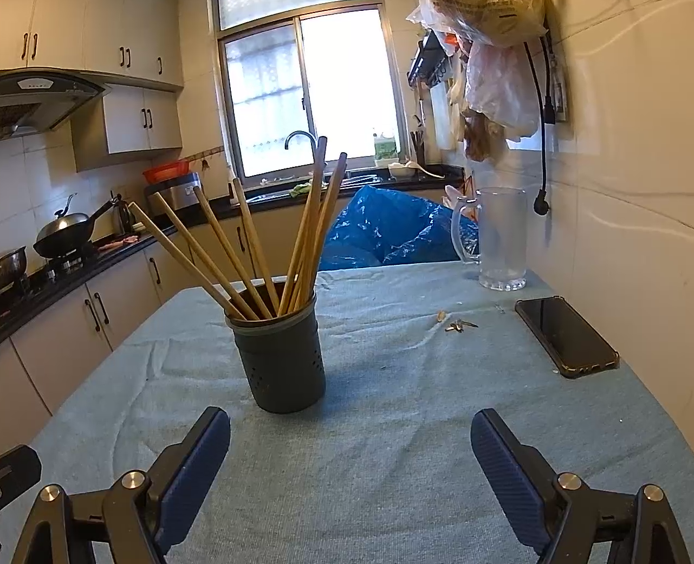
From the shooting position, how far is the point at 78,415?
0.288 metres

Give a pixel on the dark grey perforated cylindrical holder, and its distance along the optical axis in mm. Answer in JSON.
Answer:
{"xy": [280, 361], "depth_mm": 265}

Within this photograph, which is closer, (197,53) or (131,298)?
(131,298)

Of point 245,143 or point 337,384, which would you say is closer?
point 337,384

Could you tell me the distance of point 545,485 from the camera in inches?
2.41

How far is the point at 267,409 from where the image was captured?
288mm

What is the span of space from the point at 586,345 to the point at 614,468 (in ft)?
0.543

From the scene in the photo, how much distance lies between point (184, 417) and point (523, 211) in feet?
1.667

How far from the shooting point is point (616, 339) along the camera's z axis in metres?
0.408

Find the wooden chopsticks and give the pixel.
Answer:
[258,254]

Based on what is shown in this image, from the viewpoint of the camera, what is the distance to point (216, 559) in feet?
0.480

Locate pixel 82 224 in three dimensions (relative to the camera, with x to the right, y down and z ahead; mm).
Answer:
(-1102, -276, 1051)

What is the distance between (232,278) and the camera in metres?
1.719

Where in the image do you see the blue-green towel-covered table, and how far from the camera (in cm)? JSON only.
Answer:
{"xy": [410, 486], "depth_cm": 19.6}

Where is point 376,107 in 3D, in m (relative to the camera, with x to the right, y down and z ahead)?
(0.182, -1.123, 1.917)

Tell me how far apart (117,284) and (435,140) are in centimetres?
174.0

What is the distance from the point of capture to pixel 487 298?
1.481 ft

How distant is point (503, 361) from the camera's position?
1.027 feet

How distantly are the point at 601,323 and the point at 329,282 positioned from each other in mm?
498

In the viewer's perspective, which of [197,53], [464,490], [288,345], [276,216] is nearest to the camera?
[464,490]
